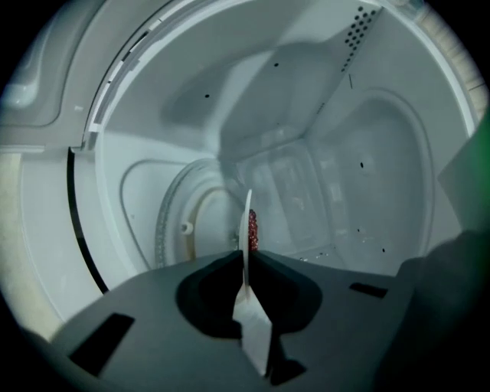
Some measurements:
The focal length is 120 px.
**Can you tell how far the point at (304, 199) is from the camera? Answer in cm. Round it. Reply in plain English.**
26 centimetres.

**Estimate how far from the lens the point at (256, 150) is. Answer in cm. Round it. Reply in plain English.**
24 centimetres or so.

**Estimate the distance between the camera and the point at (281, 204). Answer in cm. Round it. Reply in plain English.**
Close to 28 centimetres.

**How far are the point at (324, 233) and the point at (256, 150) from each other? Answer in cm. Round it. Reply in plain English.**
That's roughly 27 centimetres.

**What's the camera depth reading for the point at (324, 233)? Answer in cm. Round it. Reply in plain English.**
It's roughly 26 centimetres from the lens.

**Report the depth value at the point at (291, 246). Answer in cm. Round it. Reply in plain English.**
Depth: 29 centimetres.

